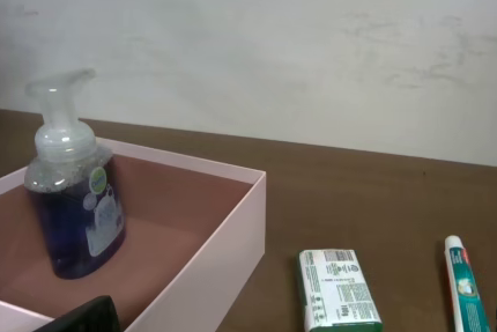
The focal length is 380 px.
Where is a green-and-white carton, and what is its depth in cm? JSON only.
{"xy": [343, 324], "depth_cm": 27.4}
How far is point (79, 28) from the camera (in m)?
0.604
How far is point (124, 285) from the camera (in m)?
0.331
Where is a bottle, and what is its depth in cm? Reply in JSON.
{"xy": [68, 176], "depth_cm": 29.5}
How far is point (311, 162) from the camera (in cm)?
57.7
